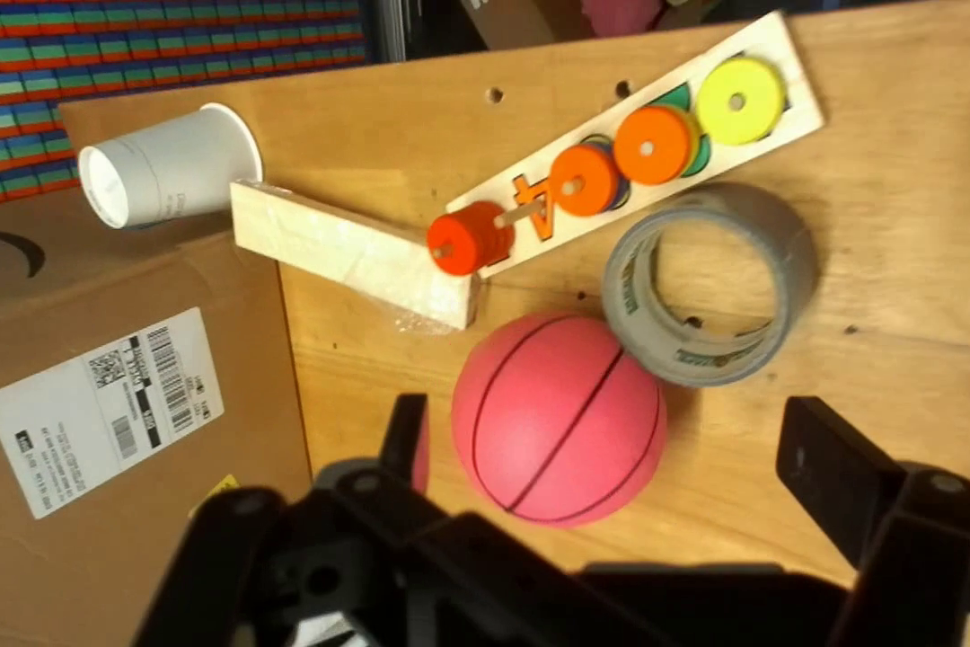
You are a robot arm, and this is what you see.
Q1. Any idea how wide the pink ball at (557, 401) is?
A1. 10.7 centimetres

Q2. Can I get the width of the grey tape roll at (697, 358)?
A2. 10.2 centimetres

